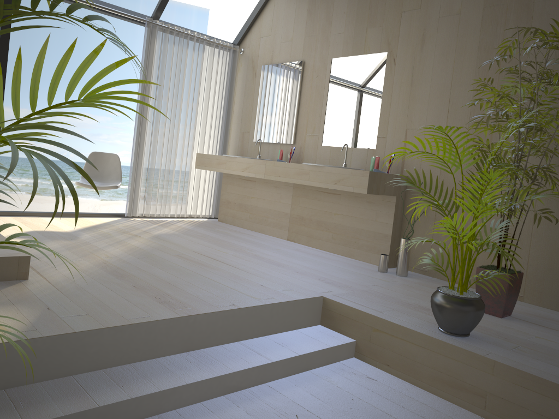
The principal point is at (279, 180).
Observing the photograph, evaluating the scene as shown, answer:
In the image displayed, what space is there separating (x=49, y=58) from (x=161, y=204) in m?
10.6

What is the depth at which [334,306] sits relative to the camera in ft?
9.13

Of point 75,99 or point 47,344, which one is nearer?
point 47,344

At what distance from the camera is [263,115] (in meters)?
5.42

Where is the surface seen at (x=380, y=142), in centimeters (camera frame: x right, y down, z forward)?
(89, -33, 426)

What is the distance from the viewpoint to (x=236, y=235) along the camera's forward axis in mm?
4809

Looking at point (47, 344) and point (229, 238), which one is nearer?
point (47, 344)

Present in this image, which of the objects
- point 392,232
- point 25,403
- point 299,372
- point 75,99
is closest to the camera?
point 25,403

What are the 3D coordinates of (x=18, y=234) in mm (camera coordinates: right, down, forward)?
(-587, 121, 1087)

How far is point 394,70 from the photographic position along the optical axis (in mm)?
4203

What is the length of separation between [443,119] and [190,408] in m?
2.88

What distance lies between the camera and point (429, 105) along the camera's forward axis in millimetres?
3930

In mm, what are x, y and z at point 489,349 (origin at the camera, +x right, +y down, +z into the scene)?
(973, 783, 2239)

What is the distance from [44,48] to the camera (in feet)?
3.09

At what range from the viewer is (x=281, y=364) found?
7.47 feet

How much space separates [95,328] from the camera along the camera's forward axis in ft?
6.38

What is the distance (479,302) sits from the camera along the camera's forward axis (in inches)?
92.0

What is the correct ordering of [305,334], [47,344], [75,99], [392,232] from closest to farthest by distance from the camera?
[47,344], [305,334], [392,232], [75,99]

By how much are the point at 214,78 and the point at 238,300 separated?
11.8 feet

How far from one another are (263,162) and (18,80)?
364cm

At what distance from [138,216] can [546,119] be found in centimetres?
403

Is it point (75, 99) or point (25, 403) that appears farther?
point (75, 99)

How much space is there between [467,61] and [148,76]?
3.14 metres
